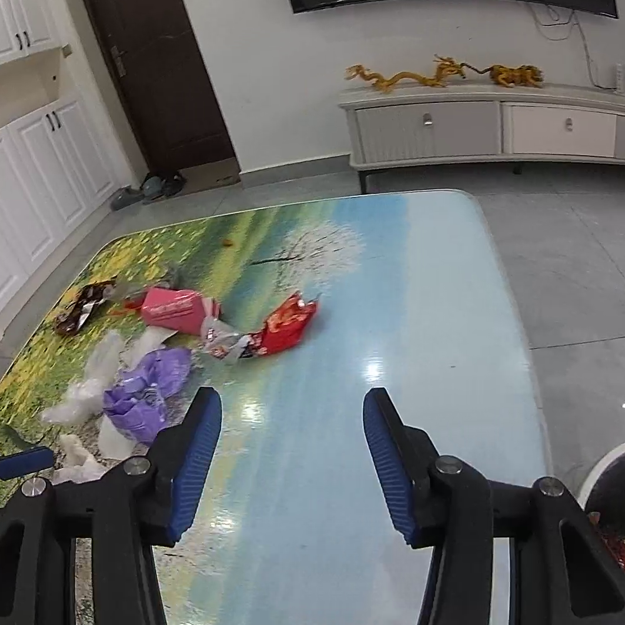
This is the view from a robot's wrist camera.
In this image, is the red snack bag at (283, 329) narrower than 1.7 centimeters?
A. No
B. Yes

A.

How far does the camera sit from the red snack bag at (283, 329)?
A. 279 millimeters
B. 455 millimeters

A.

